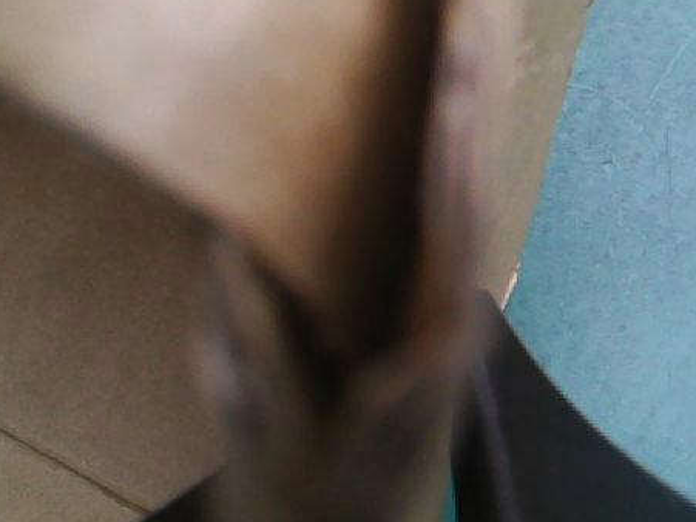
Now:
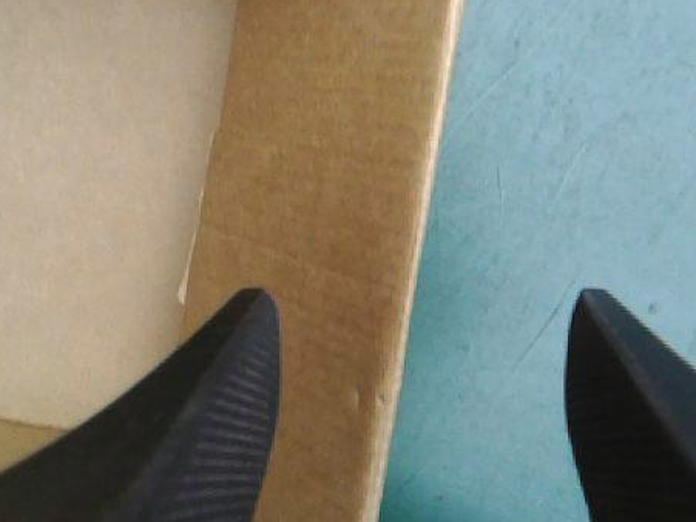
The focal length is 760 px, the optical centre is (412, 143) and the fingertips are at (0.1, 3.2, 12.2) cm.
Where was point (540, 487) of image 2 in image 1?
out of view
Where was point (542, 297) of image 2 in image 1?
out of view
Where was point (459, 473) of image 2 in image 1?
out of view
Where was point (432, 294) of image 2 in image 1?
[663, 238]
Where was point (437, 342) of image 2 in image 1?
[670, 305]
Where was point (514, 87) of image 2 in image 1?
out of view
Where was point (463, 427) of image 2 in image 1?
out of view
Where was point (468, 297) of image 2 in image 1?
out of view
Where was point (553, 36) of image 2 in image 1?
out of view
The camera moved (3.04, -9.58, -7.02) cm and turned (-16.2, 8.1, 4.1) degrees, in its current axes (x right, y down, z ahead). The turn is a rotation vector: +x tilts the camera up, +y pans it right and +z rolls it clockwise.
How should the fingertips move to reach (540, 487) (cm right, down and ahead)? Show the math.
Match in image 1: out of view, so can't triangulate
Depth ≈ 28.7 cm
Right of the camera = (x − centre x) × depth / focal length = (540 − 412) × 28.7 / 760 = 4.8 cm
Down from the camera = (y − centre y) × depth / focal length = (487 − 143) × 28.7 / 760 = 13.0 cm
From the fingertips = (right, down, depth) − fingertips = (4.8, 13.0, 28.7) − (0.1, 3.2, 12.2) = (4.7, 9.8, 16.5) cm
Between the fingers? no
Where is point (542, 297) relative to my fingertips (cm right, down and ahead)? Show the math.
Match in image 1: out of view, so can't triangulate
Depth ≈ 29.2 cm
Right of the camera = (x − centre x) × depth / focal length = (542 − 412) × 29.2 / 760 = 5.0 cm
Down from the camera = (y − centre y) × depth / focal length = (297 − 143) × 29.2 / 760 = 5.9 cm
From the fingertips = (right, down, depth) − fingertips = (5.0, 5.9, 29.2) − (0.1, 3.2, 12.2) = (4.9, 2.7, 17.0) cm
Between the fingers? no
